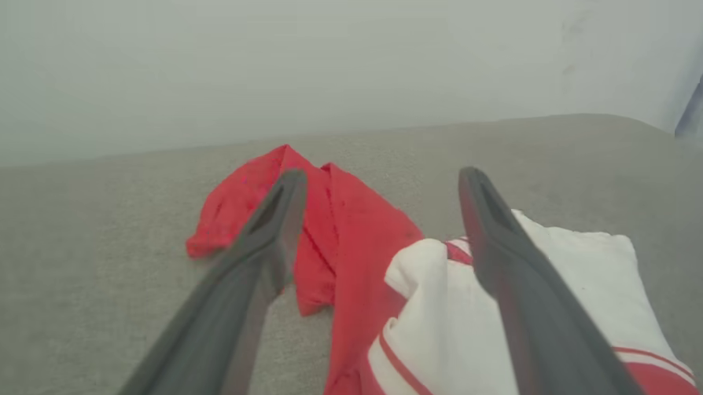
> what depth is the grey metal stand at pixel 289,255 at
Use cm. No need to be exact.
No grey metal stand in view, so I can't say.
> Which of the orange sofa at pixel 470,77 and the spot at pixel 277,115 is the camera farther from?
I can't spot any orange sofa.
